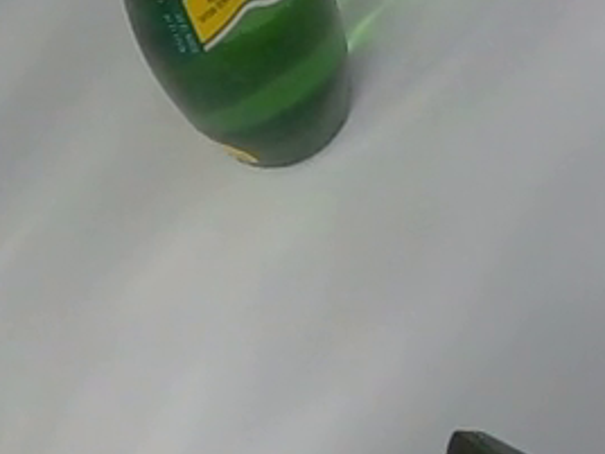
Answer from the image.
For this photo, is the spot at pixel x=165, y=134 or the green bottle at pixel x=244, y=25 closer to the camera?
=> The green bottle at pixel x=244, y=25
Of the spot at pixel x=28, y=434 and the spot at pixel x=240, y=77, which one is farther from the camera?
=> The spot at pixel x=28, y=434
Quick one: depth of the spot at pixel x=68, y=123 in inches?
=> Roughly 15.8 in
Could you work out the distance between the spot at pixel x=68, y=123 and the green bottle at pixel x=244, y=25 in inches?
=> Roughly 6.0 in
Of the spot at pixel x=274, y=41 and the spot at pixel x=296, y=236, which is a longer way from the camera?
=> The spot at pixel x=296, y=236
